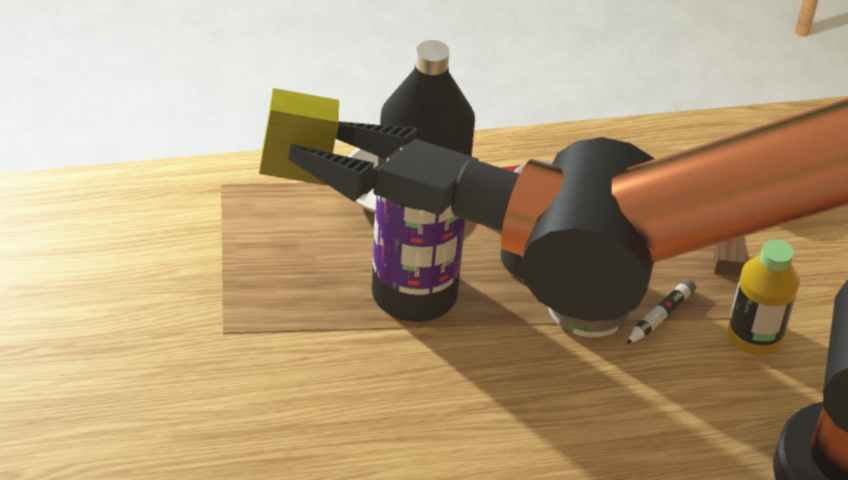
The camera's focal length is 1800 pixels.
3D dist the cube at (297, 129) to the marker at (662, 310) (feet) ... 1.5
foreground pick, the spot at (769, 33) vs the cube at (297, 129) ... cube at (297, 129)
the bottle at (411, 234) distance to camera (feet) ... 5.6
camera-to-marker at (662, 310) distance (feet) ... 5.9
